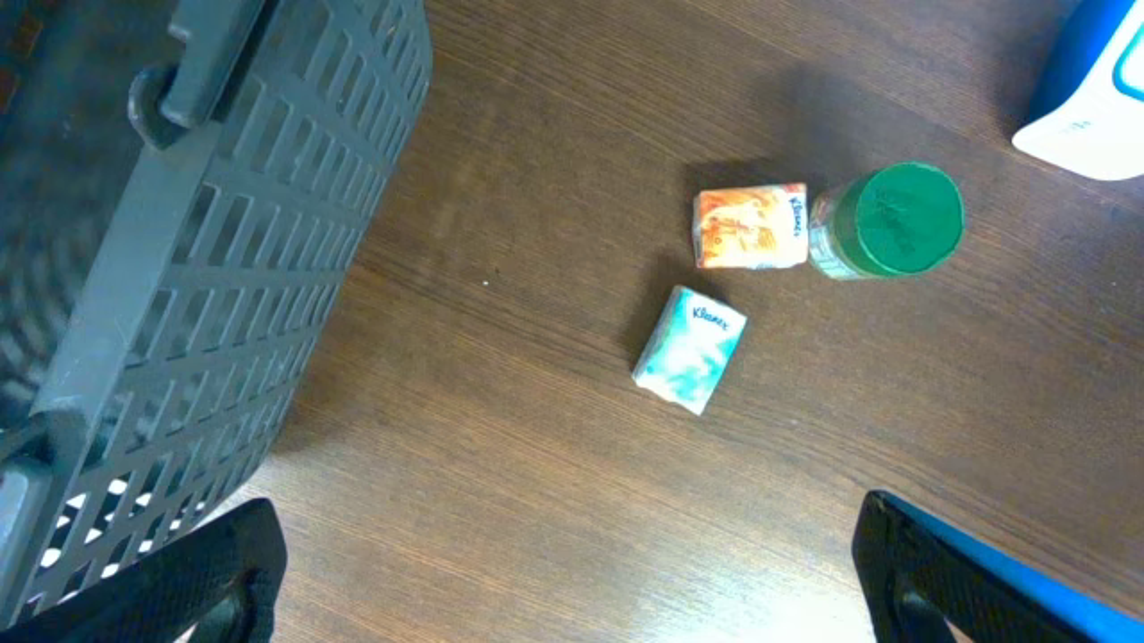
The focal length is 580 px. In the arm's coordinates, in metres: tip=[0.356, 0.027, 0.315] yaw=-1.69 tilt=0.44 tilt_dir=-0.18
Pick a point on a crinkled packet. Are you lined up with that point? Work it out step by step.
Crinkled packet: at (692, 342)
Going straight down, the gripper lands at: (558, 363)
Gap right in the picture ≈ 0.090 m
Gap up in the picture ≈ 0.018 m
Picture right, in the arm's axes = (cos(yaw), sin(yaw)) = (cos(-1.69), sin(-1.69)) = (-0.119, -0.993)
Picture up, in the arm's axes = (-sin(yaw), cos(yaw)) = (0.993, -0.119)
Move = gap right · picture right + gap up · picture up = 0.090 · (-0.119, -0.993) + 0.018 · (0.993, -0.119) = (0.007, -0.092) m
New position = tip + move = (0.356, 0.027) + (0.007, -0.092) = (0.363, -0.065) m
Distance to move = √(0.007² + (-0.092)²) = 0.092 m
Lined up (within 0.02 m)? 0.092 ≥ 0.02, so no
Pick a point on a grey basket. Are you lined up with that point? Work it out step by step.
Grey basket: at (161, 392)
Going straight down, the gripper lands at: (558, 363)
Gap right in the picture ≈ -0.147 m
Gap up in the picture ≈ 0.005 m (as if seen from straight overhead; perspective puts the point's pixel below the landing spot)
Picture right, in the arm's axes = (cos(yaw), sin(yaw)) = (cos(-1.69), sin(-1.69)) = (-0.119, -0.993)
Picture up, in the arm's axes = (-sin(yaw), cos(yaw)) = (0.993, -0.119)
Move = gap right · picture right + gap up · picture up = -0.147 · (-0.119, -0.993) + 0.005 · (0.993, -0.119) = (0.022, 0.145) m
New position = tip + move = (0.356, 0.027) + (0.022, 0.145) = (0.378, 0.172) m
Distance to move = √(0.022² + 0.145²) = 0.147 m
Lined up (within 0.02 m)? 0.147 ≥ 0.02, so no
